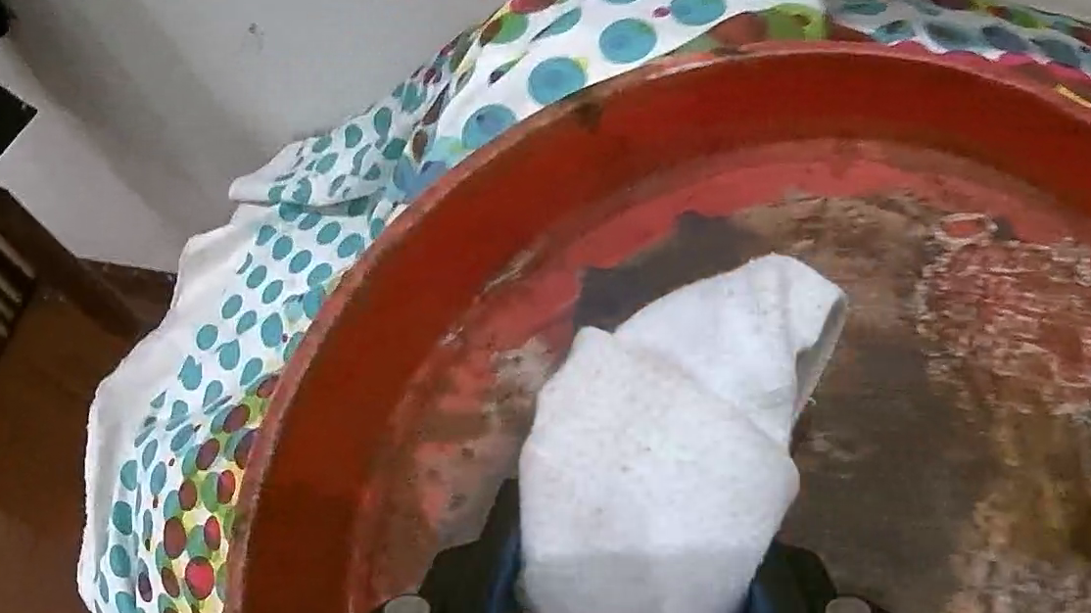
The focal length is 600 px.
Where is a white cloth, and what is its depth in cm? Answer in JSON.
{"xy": [660, 479], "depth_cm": 9.2}
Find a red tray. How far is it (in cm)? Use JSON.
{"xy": [948, 191], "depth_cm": 18.8}
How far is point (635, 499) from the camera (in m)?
0.092
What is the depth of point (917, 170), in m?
0.194
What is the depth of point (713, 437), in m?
0.093
